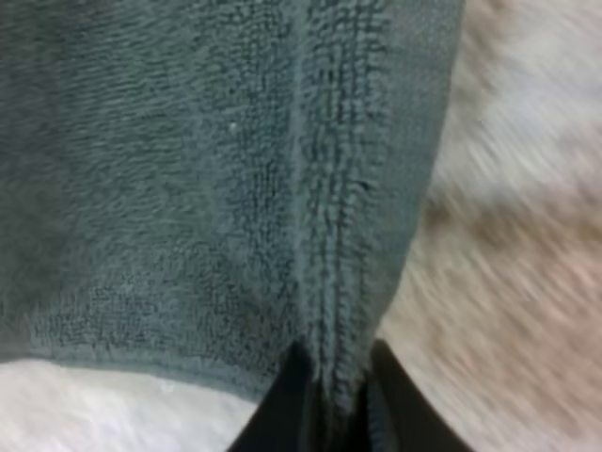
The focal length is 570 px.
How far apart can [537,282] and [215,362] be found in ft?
0.265

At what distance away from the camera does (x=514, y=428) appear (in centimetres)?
14.6

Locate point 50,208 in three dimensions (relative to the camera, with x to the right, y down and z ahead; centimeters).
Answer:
(-7.0, -0.7, 15.6)

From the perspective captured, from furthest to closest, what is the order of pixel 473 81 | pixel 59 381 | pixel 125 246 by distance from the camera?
pixel 59 381 → pixel 125 246 → pixel 473 81

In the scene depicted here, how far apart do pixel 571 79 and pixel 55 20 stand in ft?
0.396

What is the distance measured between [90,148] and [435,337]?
10.1 cm

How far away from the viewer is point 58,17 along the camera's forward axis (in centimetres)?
14.2

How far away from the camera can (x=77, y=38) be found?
142 millimetres

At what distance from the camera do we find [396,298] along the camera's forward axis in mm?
146

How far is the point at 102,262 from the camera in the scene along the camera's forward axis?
15.4 cm

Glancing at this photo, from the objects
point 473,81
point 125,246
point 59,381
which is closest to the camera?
point 473,81

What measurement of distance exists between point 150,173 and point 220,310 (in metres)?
0.038

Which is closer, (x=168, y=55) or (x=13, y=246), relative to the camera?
(x=168, y=55)

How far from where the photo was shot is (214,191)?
139 mm

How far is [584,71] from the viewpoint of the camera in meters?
0.119

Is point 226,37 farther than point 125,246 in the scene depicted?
No

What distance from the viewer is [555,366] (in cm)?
13.8

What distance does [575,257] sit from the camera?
0.426ft

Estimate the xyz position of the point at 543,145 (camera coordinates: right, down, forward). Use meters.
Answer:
(0.051, -0.019, 0.126)

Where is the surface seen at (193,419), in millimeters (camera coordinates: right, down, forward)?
(-36, 57, 179)

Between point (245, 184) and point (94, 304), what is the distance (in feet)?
0.190

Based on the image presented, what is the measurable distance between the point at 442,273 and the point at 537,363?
3.1cm

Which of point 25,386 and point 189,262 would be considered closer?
point 189,262
